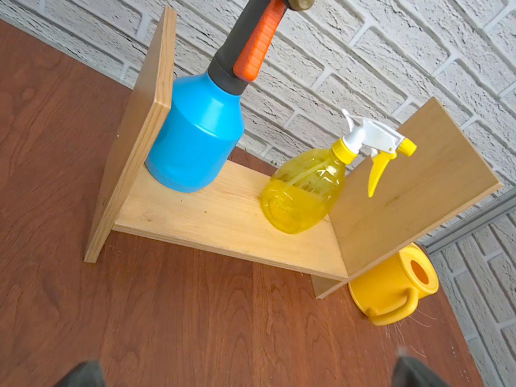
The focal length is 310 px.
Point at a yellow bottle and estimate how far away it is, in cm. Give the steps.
Location: (302, 192)
Endpoints: (274, 226), (388, 126)
Size in pixels = sqrt((388 - 274)^2 + (226 - 126)^2) = 152 px
Physical size ≈ 18.6 cm
Distance = focal length * physical size / size in pixels = 310 * 18.6 / 152 = 37.9 cm
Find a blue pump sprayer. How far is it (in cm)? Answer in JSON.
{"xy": [203, 126], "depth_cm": 31.0}
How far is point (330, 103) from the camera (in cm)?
61.5
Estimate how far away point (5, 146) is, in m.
0.373
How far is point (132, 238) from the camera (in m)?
0.396
